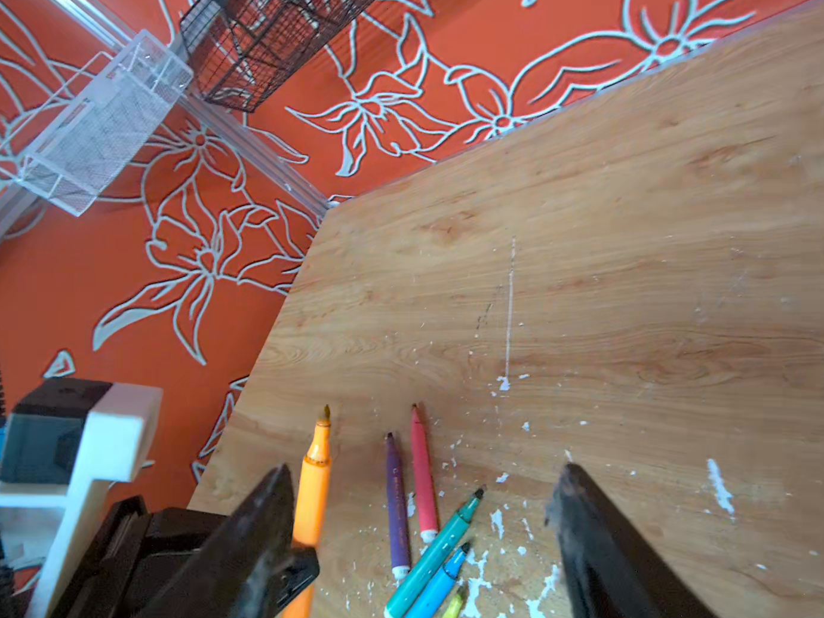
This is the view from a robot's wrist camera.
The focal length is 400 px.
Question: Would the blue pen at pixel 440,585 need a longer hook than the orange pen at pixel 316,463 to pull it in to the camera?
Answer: Yes.

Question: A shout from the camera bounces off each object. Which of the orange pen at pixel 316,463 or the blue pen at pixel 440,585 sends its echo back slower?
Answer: The blue pen.

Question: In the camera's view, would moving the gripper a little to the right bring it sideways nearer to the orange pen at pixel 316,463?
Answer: No.

